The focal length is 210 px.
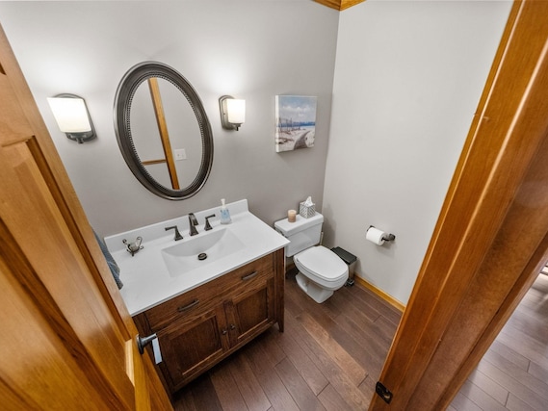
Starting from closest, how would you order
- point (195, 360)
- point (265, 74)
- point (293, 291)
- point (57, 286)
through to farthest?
point (57, 286) → point (195, 360) → point (265, 74) → point (293, 291)

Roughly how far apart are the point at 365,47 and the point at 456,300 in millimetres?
1730

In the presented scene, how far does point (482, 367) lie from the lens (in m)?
1.33

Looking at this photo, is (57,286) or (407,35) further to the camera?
(407,35)

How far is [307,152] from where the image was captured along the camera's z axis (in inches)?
73.6

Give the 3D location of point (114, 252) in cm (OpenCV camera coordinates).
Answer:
(-94, 28, 121)

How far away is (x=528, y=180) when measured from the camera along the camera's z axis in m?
0.35

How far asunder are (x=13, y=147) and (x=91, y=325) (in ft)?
1.01

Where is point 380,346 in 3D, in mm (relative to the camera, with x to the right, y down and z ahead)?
(774, 1016, 1473)

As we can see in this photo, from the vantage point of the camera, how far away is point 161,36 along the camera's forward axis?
1.07m

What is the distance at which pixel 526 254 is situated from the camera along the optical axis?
1.27 ft

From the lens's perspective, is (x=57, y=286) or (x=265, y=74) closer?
(x=57, y=286)

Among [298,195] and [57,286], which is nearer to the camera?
[57,286]

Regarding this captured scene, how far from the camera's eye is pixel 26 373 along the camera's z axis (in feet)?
0.76

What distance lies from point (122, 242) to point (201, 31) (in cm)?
129

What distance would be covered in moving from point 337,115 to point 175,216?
155 centimetres

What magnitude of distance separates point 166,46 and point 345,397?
2.23 m

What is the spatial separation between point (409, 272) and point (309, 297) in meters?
0.85

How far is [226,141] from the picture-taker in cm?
142

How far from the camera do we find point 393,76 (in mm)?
1385

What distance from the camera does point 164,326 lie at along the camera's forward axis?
0.98 metres

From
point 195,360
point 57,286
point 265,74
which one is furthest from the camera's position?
point 265,74

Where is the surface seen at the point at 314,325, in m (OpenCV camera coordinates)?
(0.32, 0.95, 1.62)
